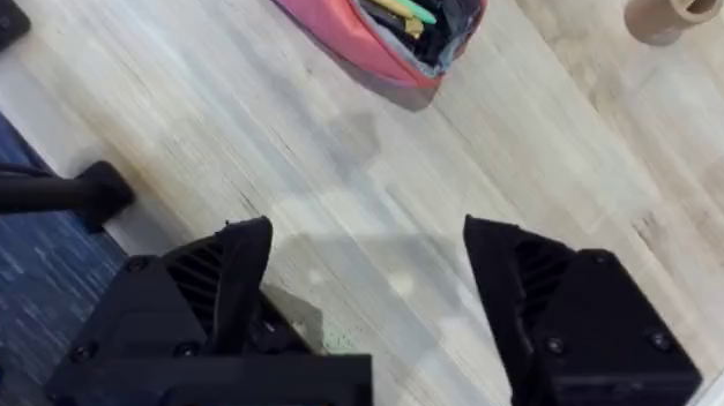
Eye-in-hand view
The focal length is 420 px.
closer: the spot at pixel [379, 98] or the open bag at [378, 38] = The open bag at [378, 38]
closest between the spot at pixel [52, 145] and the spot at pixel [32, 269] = The spot at pixel [52, 145]
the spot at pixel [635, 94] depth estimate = 44.4 centimeters
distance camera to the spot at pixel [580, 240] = 43.9 centimeters
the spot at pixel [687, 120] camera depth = 45.2 centimeters
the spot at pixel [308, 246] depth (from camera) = 40.8 centimeters
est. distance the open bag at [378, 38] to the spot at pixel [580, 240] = 29.3 centimeters
